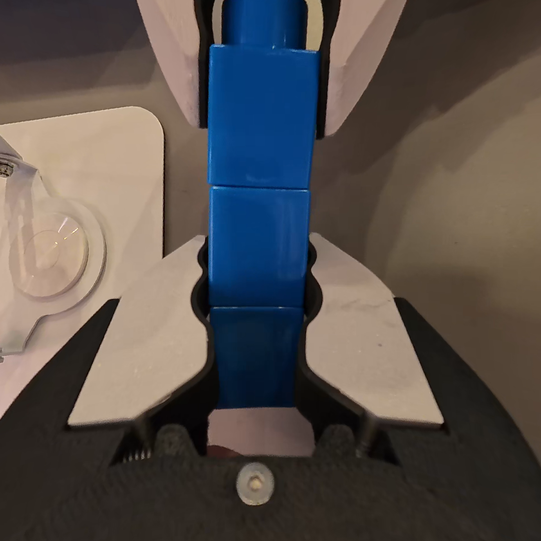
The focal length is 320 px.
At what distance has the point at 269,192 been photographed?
9.4 centimetres

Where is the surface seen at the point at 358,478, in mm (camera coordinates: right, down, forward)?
(14, 32, 51)

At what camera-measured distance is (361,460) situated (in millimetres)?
53

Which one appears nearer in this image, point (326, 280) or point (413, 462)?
point (413, 462)

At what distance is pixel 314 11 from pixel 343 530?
11.63 inches

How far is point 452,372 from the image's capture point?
7.3cm

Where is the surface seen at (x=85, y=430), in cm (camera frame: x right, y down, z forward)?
(-3.5, 3.0, 5.9)

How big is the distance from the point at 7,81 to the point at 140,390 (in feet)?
1.089

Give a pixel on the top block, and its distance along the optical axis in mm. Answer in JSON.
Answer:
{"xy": [260, 112], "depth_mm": 88}

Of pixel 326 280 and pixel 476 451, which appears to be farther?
pixel 326 280

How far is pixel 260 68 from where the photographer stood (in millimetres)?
86

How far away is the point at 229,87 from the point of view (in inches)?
3.39

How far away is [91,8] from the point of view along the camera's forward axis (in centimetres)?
25.5

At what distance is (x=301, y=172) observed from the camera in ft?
0.307

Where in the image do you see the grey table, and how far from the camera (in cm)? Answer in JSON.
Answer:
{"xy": [451, 213], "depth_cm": 20.2}

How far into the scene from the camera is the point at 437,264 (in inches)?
7.83

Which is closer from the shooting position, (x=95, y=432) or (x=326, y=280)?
(x=95, y=432)

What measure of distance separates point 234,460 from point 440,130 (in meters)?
0.231

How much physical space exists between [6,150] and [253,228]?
0.223m
